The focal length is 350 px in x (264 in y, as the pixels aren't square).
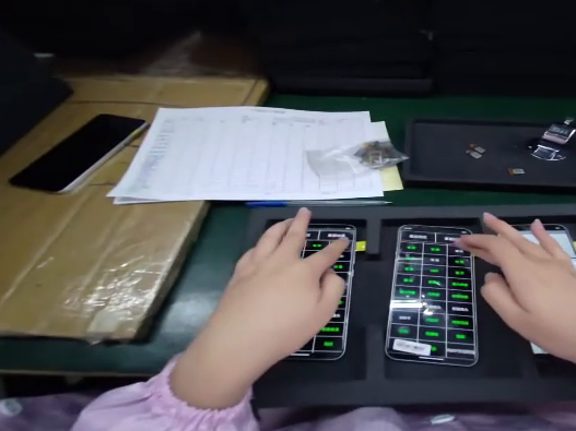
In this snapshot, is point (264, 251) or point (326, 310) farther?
point (264, 251)

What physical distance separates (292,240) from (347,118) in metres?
0.30

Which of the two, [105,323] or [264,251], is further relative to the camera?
[105,323]

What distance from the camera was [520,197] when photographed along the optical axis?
355 millimetres

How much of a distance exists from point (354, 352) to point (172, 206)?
27.8 cm

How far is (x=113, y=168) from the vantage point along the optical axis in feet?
1.59

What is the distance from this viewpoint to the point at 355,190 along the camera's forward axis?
0.41 meters

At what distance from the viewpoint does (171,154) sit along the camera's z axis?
478 mm

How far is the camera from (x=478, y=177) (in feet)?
1.22

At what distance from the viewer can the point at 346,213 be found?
1.174 feet

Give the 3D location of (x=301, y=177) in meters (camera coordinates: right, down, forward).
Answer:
(0.019, -0.062, 0.433)

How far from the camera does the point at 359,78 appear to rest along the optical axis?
0.51 meters

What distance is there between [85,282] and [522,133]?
546 mm

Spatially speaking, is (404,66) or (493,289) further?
(404,66)

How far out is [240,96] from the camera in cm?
53.3

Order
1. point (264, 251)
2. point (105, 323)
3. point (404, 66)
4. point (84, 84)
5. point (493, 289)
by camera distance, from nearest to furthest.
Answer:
point (493, 289) < point (264, 251) < point (105, 323) < point (404, 66) < point (84, 84)

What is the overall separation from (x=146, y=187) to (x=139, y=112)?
0.596 ft

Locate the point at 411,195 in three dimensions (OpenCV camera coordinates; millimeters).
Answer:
(146, -31, 389)

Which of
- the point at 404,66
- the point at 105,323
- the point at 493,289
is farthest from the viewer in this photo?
the point at 404,66

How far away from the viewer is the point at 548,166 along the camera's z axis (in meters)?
0.36

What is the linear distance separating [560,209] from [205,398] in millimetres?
368

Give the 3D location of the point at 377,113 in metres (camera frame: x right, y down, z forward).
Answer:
(0.133, -0.203, 0.496)

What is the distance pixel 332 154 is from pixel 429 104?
201mm
